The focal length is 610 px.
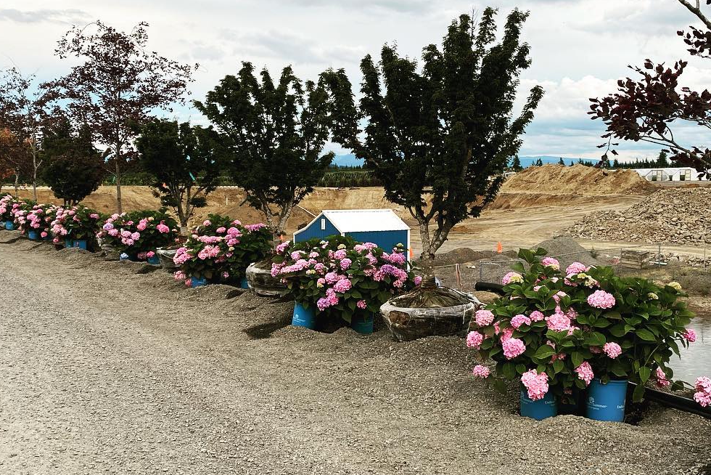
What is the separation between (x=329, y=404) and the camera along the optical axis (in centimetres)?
594

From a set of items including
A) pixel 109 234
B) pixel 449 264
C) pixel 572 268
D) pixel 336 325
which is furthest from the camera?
pixel 449 264

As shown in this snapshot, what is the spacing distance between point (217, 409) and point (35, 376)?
259 cm

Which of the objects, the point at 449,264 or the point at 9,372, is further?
the point at 449,264

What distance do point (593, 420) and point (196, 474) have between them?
3178 millimetres

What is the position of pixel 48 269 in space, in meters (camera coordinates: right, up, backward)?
(-7.45, -0.78, -15.40)

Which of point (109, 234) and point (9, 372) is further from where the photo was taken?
point (109, 234)

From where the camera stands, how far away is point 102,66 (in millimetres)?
18621

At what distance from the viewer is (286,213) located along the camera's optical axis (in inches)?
517

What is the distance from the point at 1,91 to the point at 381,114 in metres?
25.0

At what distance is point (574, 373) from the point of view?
4927 millimetres

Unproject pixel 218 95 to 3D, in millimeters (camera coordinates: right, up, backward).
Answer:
(-2809, 2926, -12685)

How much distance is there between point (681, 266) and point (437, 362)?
1627 centimetres

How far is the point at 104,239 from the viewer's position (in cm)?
1674

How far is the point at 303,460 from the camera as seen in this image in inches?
186

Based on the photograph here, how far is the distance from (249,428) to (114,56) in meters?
16.2

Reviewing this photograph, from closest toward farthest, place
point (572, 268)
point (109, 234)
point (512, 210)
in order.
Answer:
1. point (572, 268)
2. point (109, 234)
3. point (512, 210)

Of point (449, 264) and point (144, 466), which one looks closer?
point (144, 466)

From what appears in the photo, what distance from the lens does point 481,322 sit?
538cm

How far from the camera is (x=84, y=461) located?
16.0 feet

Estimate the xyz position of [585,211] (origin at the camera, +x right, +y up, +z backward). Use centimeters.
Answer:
(1476, 165, -3780)

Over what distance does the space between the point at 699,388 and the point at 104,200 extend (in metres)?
38.9

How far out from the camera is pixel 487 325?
5406 millimetres
